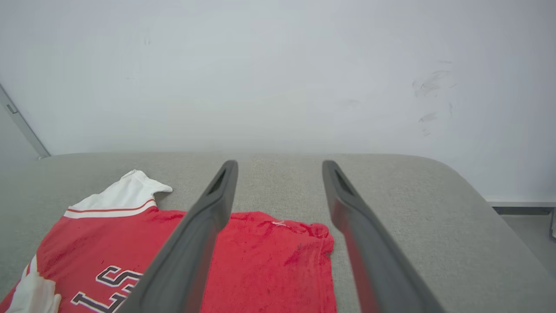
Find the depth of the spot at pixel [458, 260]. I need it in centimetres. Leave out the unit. 25.7
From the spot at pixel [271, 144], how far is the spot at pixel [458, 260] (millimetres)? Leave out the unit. 515
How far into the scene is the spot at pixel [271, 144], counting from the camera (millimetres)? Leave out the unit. 679
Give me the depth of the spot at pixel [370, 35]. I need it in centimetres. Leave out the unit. 49.0
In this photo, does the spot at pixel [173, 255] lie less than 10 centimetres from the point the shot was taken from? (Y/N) Y.
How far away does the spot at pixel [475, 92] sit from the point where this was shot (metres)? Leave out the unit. 0.520
